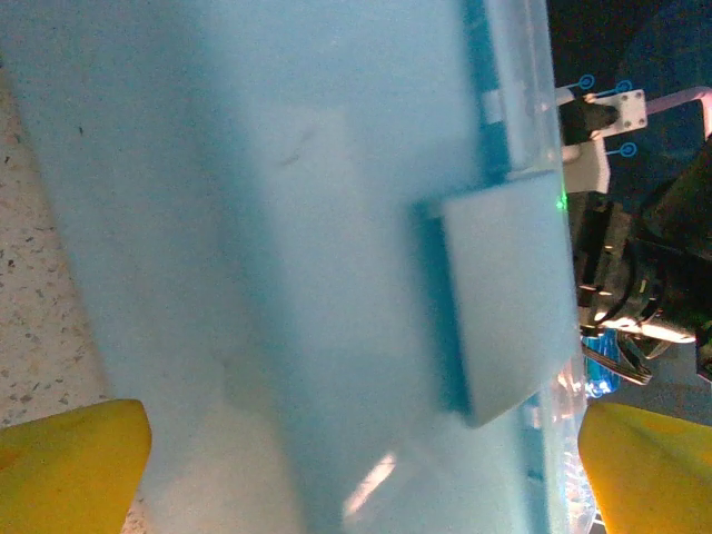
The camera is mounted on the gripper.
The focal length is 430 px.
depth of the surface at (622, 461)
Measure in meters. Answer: About 0.079 meters.
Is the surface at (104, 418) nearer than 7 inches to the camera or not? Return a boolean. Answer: true
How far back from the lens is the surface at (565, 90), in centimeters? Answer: Estimated at 23.3 centimeters.
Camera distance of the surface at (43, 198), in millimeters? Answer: The depth is 164 millimeters.
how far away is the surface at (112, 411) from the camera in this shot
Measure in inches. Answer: Its depth is about 3.3 inches.
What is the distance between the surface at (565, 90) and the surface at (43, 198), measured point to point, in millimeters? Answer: It's about 253 millimeters.
